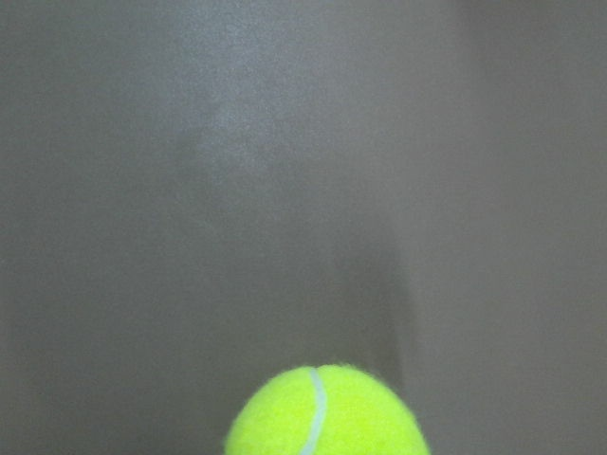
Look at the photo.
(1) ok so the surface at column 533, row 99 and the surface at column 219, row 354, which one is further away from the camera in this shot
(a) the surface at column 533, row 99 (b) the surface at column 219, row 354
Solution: a
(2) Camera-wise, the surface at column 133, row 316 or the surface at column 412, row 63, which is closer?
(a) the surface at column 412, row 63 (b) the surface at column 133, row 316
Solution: b
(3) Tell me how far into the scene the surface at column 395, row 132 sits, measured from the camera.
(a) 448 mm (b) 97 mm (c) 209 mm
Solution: c
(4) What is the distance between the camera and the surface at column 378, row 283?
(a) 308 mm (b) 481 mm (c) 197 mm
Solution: c
